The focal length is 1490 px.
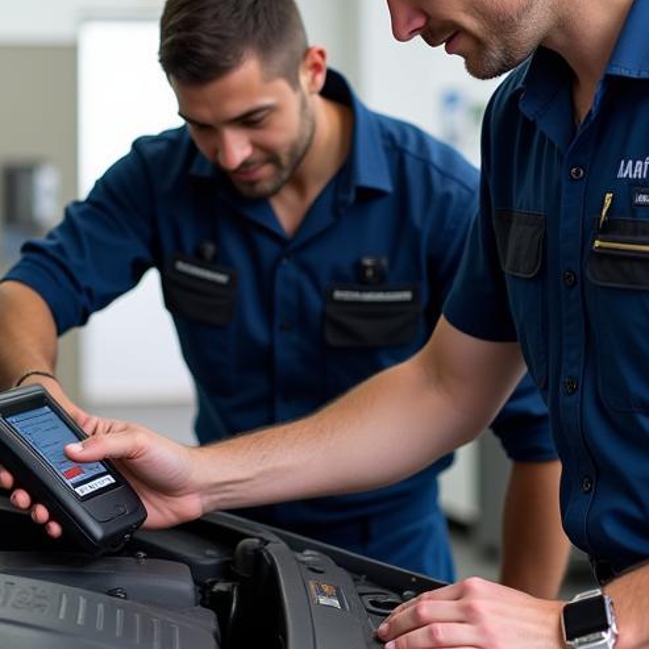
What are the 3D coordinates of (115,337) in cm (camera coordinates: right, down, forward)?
(-119, 7, 850)

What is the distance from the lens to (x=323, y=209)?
215 cm

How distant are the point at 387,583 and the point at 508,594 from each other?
0.25 metres

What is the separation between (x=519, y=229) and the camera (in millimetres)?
1500

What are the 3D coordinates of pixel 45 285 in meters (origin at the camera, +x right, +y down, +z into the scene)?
(-0.41, -0.06, 2.18)

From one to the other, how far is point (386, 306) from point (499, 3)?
849mm

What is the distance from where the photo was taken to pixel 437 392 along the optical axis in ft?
5.54

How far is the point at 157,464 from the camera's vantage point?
1575 mm

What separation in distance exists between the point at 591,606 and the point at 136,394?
292 inches

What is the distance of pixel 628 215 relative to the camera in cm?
132

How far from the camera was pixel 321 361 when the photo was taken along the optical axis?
2.16 m

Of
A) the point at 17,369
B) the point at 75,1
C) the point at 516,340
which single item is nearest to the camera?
the point at 516,340

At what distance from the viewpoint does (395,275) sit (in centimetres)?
215

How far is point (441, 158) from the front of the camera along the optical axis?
2193mm

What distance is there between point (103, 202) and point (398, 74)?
19.4 feet

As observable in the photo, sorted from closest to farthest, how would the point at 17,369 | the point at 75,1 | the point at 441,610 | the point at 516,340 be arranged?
the point at 441,610 < the point at 516,340 < the point at 17,369 < the point at 75,1

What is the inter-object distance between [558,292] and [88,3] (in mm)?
7171

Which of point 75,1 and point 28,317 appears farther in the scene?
point 75,1

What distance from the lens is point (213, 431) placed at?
89.2 inches

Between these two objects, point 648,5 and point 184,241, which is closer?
point 648,5

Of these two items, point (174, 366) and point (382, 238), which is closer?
point (382, 238)

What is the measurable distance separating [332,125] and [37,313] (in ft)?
1.68

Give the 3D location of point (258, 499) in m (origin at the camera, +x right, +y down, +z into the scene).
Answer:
(-0.07, 0.19, 1.67)
